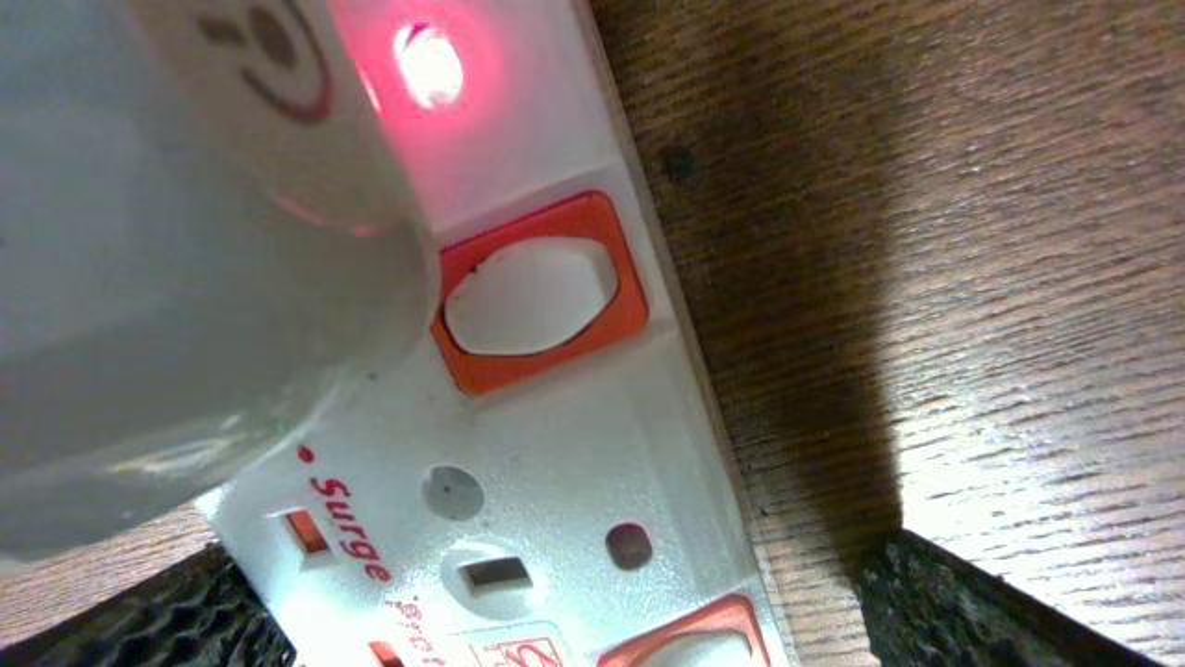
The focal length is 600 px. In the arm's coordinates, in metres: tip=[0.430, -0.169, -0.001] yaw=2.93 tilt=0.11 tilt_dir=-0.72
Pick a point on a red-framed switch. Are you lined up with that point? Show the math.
Red-framed switch: pixel (537, 295)
Spot straight below the gripper: (585, 552)
Gap right in the picture ≈ -0.003 m
Gap up in the picture ≈ 0.048 m
Picture right, in the arm's axes = (cos(yaw), sin(yaw)) = (cos(2.93), sin(2.93)) = (-0.978, 0.210)
Picture up, in the arm's axes = (-sin(yaw), cos(yaw)) = (-0.210, -0.978)
Move = gap right × picture right + gap up × picture up = -0.003 × (-0.978, 0.210) + 0.048 × (-0.210, -0.978) = (-0.007, -0.048) m
Goal = tip + move = (0.430, -0.169) + (-0.007, -0.048) = (0.423, -0.217) m
Distance to move = √((-0.007)² + (-0.048)²) = 0.049 m
Lined up (within 0.02 m)? 0.049 ≥ 0.02, so no
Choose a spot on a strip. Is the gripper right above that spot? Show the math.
Strip: pixel (554, 621)
Spot straight below the gripper: (585, 552)
Gap right in the picture ≈ -0.002 m
Gap up in the picture ≈ 0.006 m, ignoring height (the point only appears below the landing spot because of the viewpoint)
Picture right, in the arm's axes = (cos(yaw), sin(yaw)) = (cos(2.93), sin(2.93)) = (-0.978, 0.210)
Picture up, in the arm's axes = (-sin(yaw), cos(yaw)) = (-0.210, -0.978)
Move = gap right × picture right + gap up × picture up = -0.002 × (-0.978, 0.210) + 0.006 × (-0.210, -0.978) = (0.001, -0.006) m
Goal = tip + move = (0.430, -0.169) + (0.001, -0.006) = (0.431, -0.175) m
Distance to move = √(0.001² + (-0.006)²) = 0.006 m
Lined up (within 0.02 m)? 0.006 < 0.02, so yes
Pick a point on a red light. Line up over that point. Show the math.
Red light: pixel (426, 54)
Spot straight below the gripper: (585, 552)
Gap right in the picture ≈ -0.013 m
Gap up in the picture ≈ 0.071 m
Picture right, in the arm's axes = (cos(yaw), sin(yaw)) = (cos(2.93), sin(2.93)) = (-0.978, 0.210)
Picture up, in the arm's axes = (-sin(yaw), cos(yaw)) = (-0.210, -0.978)
Move = gap right × picture right + gap up × picture up = -0.013 × (-0.978, 0.210) + 0.071 × (-0.210, -0.978) = (-0.002, -0.072) m
Goal = tip + move = (0.430, -0.169) + (-0.002, -0.072) = (0.428, -0.241) m
Distance to move = √((-0.002)² + (-0.072)²) = 0.072 m
Lined up already (within 0.02 m)? 0.072 ≥ 0.02, so no
